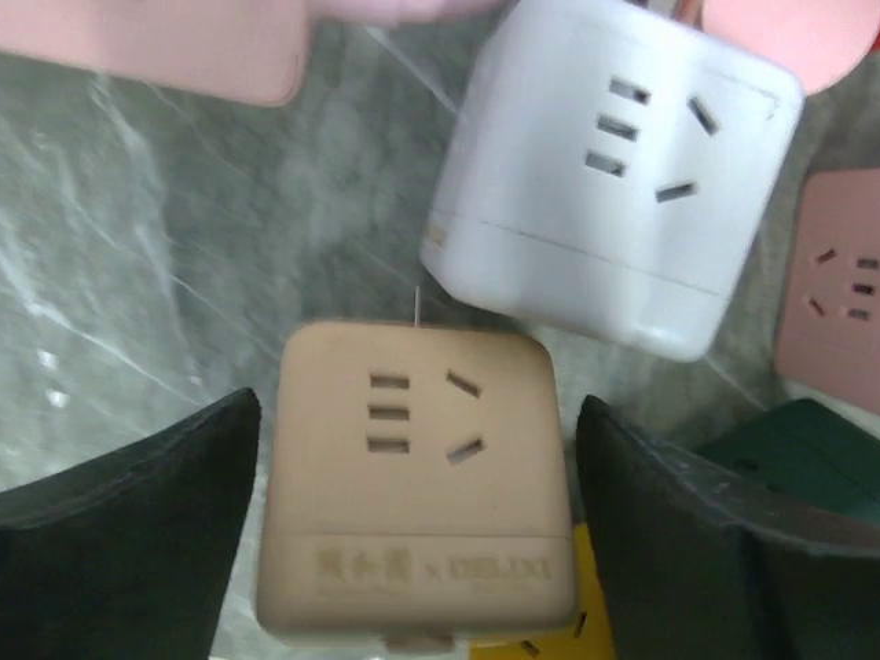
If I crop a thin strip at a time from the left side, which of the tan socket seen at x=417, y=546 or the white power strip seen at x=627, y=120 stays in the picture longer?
the white power strip
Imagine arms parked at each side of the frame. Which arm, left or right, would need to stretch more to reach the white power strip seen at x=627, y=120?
left
